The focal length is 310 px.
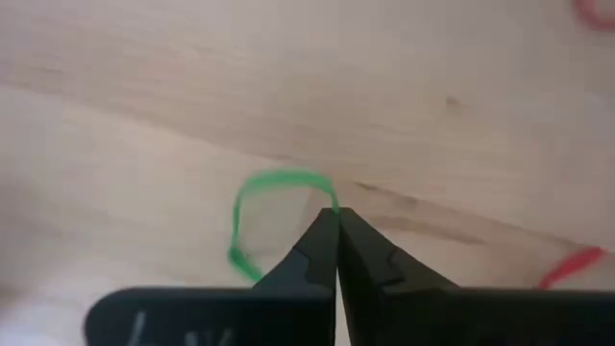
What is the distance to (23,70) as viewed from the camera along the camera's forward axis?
0.123 m

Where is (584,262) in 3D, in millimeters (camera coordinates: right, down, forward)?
(134, 43, 149)

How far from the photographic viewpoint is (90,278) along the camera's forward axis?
0.476 feet

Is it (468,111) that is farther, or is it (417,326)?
(468,111)

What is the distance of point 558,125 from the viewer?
5.26 inches

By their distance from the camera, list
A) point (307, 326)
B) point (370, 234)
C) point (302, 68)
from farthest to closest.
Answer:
point (302, 68) > point (370, 234) > point (307, 326)

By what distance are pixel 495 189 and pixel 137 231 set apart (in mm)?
162

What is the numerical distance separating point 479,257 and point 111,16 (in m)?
0.188

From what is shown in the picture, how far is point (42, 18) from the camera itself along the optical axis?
119 millimetres

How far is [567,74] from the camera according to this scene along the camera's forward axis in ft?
0.422

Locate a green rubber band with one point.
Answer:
[261, 204]

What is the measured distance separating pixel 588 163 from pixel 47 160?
236mm

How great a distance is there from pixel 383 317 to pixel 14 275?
0.565ft

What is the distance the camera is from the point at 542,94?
0.428 feet

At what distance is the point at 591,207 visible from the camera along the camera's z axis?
0.468 ft

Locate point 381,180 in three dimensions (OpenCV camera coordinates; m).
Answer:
(0.033, 0.003, 0.137)

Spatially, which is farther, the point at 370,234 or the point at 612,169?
the point at 612,169

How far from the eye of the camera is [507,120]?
0.435ft
